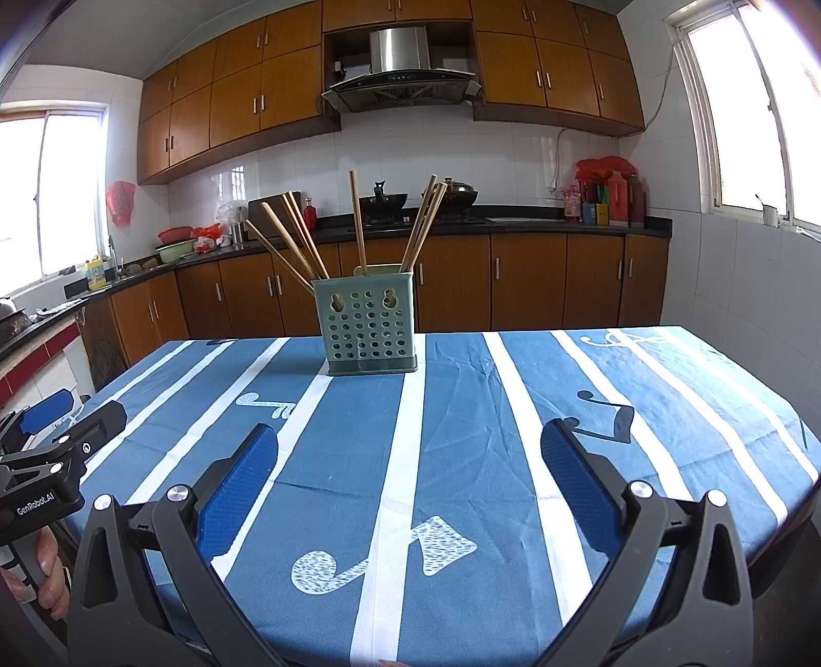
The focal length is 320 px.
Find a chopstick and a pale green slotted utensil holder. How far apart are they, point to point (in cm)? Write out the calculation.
Chopstick: pixel (429, 191), depth ≈ 33.7 cm
Pale green slotted utensil holder: pixel (366, 336), depth ≈ 42.3 cm
Difference across the image ≈ 18.6 cm
Depth difference = 42.3 - 33.7 = 8.6 cm
Distance = √(difference across the image² + depth difference²) = √(18.6² + 8.6²) = 20.5 cm
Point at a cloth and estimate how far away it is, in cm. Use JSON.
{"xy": [411, 529], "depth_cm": 20.9}
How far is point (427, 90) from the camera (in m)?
1.435
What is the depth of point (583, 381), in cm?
38.2
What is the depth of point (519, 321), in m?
1.600
